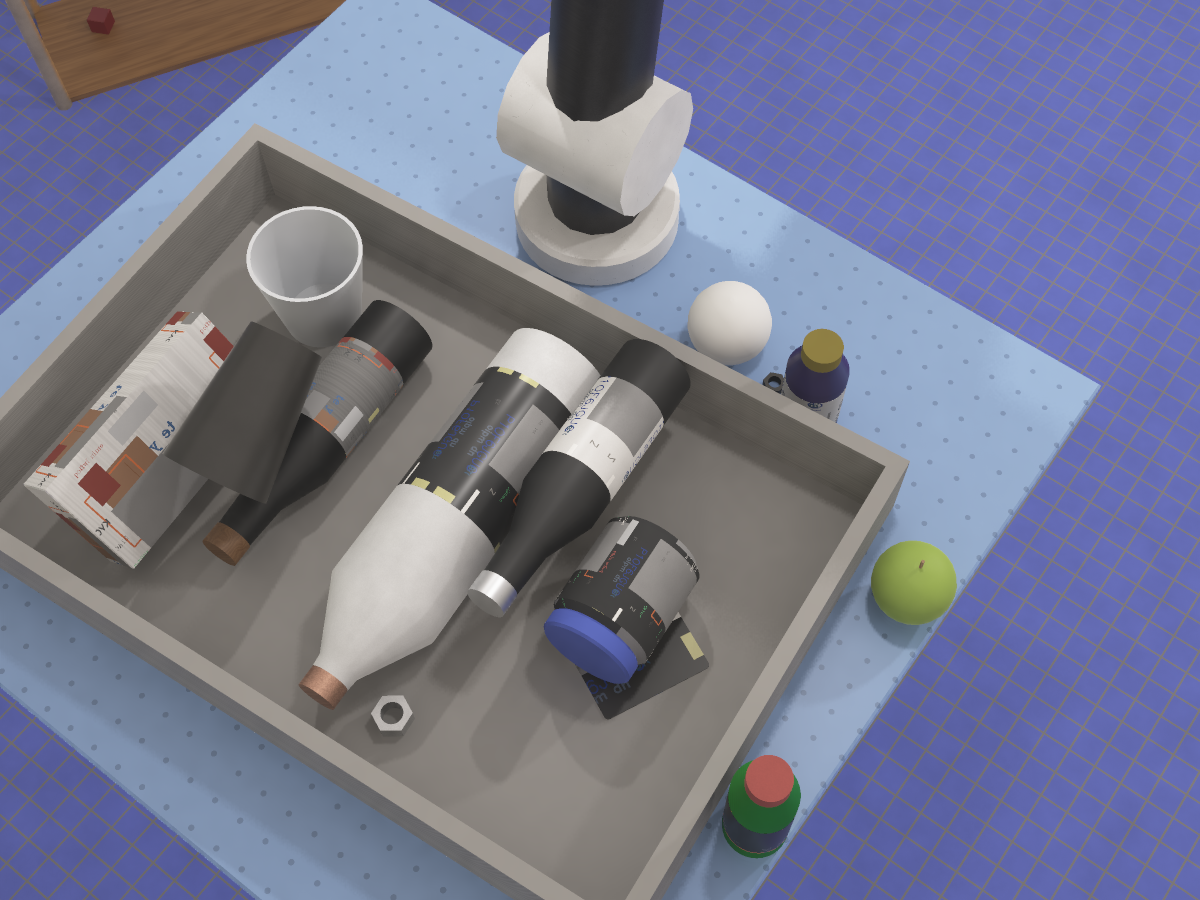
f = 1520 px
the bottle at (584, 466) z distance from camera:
1.064 m
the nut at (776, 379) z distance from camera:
1.212 m
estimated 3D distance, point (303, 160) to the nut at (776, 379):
0.422 m
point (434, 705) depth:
1.089 m
